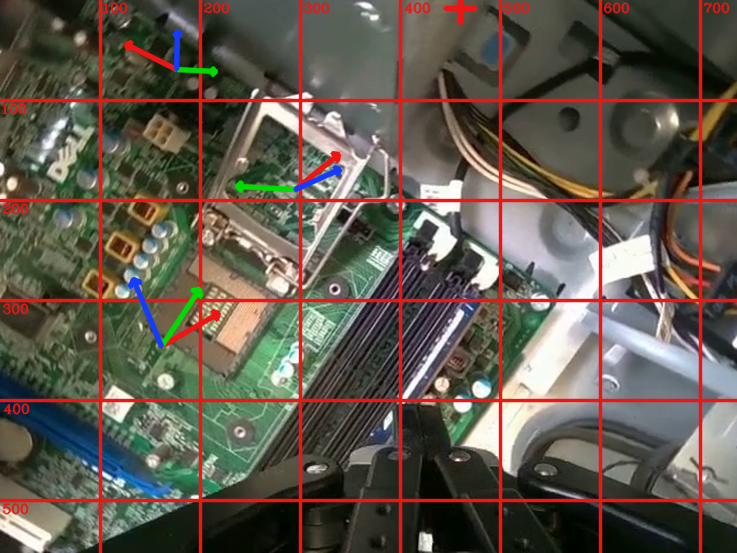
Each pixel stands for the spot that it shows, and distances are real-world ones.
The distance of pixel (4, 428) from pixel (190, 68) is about 17 centimeters.
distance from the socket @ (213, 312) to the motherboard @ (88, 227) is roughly 6 centimeters
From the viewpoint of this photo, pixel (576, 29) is 21 centimeters away.
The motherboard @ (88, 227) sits 21 centimeters from the camera.
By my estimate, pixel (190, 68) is 20 centimeters from the camera.
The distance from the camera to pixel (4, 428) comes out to 21 centimeters.
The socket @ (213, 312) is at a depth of 21 centimeters.
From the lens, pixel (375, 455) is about 12 centimeters away.
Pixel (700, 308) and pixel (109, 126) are 24 centimeters apart.
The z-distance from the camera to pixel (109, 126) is 21 centimeters.
